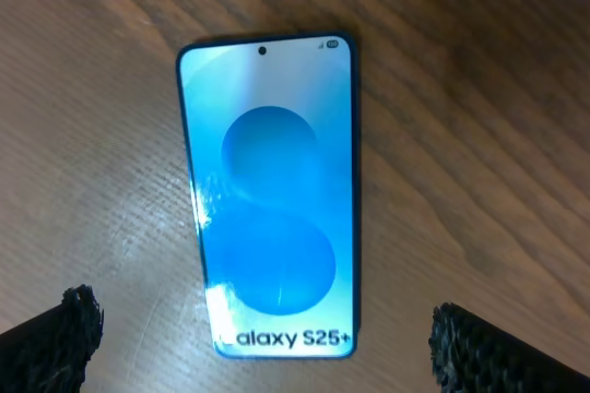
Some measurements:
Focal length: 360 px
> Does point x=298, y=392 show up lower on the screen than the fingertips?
Yes.
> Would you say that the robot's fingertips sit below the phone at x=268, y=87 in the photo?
Yes.
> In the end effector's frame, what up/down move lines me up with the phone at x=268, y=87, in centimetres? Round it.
The up/down offset of the phone at x=268, y=87 from the tool axis, in the end effector's frame, is 5 cm up.
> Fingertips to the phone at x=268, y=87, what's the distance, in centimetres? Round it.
The fingertips are 10 cm from the phone at x=268, y=87.
